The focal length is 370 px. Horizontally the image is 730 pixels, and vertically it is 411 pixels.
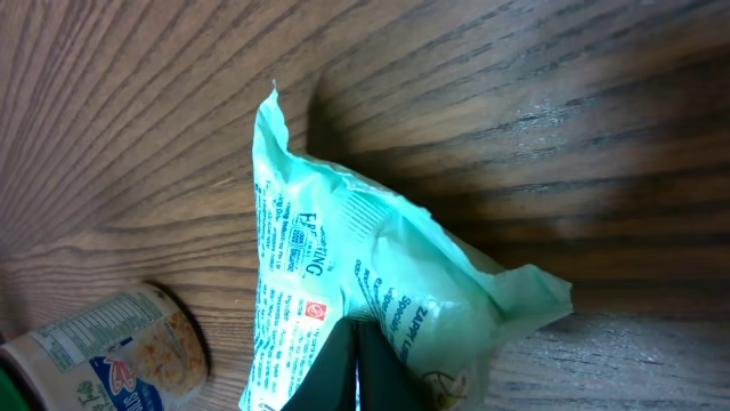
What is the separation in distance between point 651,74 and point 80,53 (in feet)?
0.68

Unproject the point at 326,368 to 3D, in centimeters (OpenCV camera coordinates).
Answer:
(-0.6, 3.0, 6.8)

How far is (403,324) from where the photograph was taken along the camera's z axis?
76 mm

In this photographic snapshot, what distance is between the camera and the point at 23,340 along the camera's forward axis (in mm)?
143

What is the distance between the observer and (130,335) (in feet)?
0.52

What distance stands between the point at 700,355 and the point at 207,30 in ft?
0.49

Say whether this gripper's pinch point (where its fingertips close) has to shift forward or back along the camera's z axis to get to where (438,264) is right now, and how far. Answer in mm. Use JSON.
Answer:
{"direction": "back", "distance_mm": 20}

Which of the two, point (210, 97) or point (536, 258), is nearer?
point (536, 258)

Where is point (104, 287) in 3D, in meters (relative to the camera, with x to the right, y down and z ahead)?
(-0.161, 0.052, 0.230)

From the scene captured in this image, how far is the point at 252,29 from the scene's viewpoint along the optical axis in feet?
0.35

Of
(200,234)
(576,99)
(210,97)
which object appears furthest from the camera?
(200,234)

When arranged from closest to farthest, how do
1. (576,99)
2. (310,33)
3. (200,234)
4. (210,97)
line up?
(576,99) < (310,33) < (210,97) < (200,234)

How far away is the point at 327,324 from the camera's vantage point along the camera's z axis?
0.10 metres

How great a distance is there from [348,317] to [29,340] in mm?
139

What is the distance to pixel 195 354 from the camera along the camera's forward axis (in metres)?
0.17

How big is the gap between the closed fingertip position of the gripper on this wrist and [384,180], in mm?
42

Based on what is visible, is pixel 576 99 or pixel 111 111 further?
pixel 111 111

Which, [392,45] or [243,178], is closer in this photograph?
[392,45]

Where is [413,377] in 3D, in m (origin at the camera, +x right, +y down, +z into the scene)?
(0.010, 0.035, 0.074)

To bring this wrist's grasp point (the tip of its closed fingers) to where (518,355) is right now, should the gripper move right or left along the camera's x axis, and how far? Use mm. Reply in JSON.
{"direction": "right", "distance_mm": 40}

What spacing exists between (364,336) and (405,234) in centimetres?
2.4

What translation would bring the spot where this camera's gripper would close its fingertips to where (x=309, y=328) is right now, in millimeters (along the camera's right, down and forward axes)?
(-14, -2, 3)

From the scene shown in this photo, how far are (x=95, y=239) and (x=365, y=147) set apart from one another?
199 mm

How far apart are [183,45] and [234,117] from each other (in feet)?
0.10

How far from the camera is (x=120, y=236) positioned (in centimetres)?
19.5

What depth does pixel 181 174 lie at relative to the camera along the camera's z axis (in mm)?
148

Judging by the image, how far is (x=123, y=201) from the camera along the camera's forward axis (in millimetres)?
182
